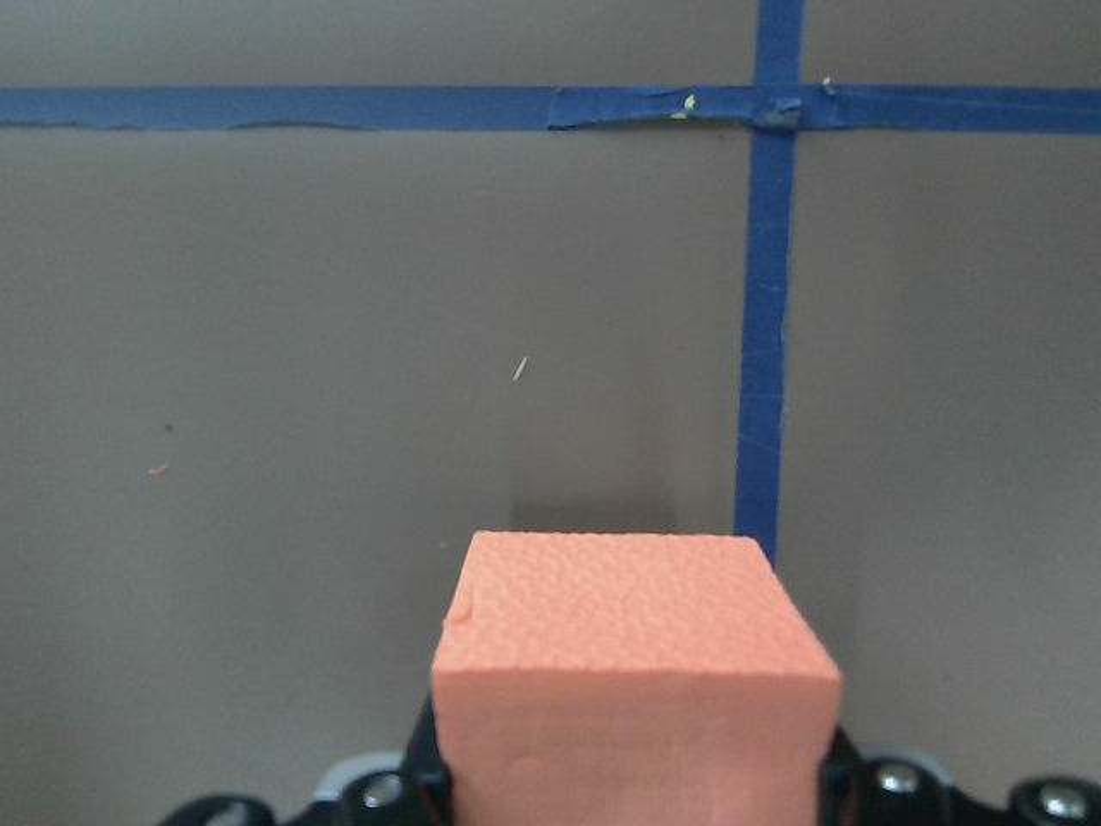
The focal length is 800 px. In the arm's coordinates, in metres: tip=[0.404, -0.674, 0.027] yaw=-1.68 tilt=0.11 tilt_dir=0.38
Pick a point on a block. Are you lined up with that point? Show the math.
Block: at (628, 678)
Spot straight below the gripper: (614, 706)
Gap right in the picture: about 0.001 m
Gap up in the picture: about 0.018 m
Picture right, in the arm's axes = (cos(yaw), sin(yaw)) = (cos(-1.68), sin(-1.68)) = (-0.109, -0.994)
Picture up, in the arm's axes = (-sin(yaw), cos(yaw)) = (0.994, -0.109)
Move = gap right * picture right + gap up * picture up = 0.001 * (-0.109, -0.994) + 0.018 * (0.994, -0.109) = (0.018, -0.003) m
Target = tip + move = (0.404, -0.674) + (0.018, -0.003) = (0.422, -0.677) m
Length of the move = sqrt(0.018^2 + (-0.003)^2) = 0.018 m
Lined up (within 0.02 m)? 0.018 < 0.02, so yes
